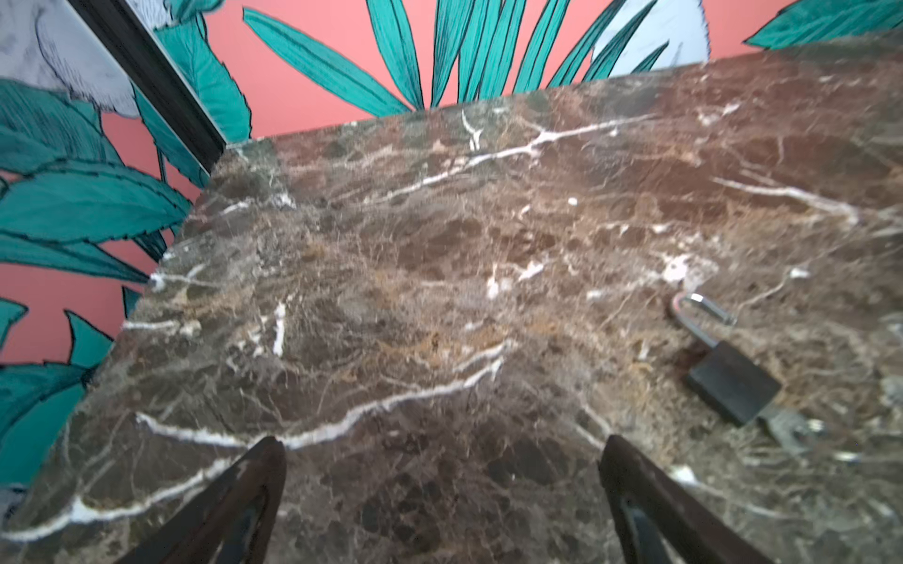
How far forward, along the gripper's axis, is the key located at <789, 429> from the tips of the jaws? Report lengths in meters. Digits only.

0.034

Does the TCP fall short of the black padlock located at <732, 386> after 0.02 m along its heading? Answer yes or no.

yes

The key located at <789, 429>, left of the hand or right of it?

right

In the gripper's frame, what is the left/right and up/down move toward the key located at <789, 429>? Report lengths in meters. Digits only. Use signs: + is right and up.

(0.157, -0.035)

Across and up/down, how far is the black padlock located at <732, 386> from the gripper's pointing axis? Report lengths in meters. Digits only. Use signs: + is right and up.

(0.140, -0.025)

